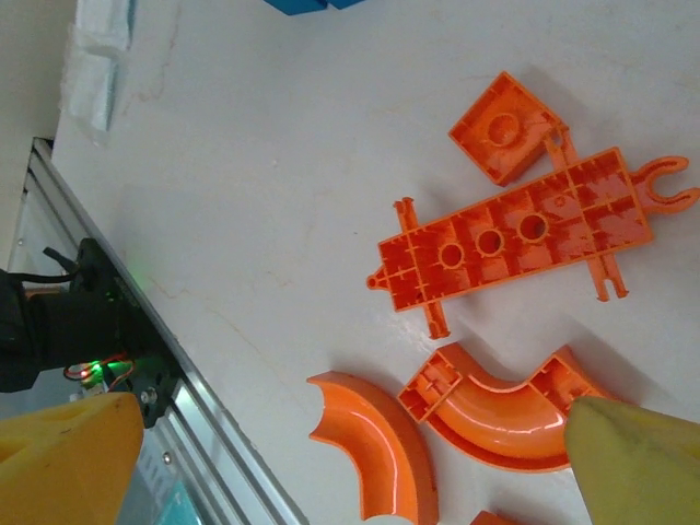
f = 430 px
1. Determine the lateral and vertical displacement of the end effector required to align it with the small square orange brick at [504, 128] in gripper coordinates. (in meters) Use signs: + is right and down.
+0.060, -0.044
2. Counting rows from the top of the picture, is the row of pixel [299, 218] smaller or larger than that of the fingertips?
smaller
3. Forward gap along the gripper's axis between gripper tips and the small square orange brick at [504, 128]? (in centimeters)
10.7
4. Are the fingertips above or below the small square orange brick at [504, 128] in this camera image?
below
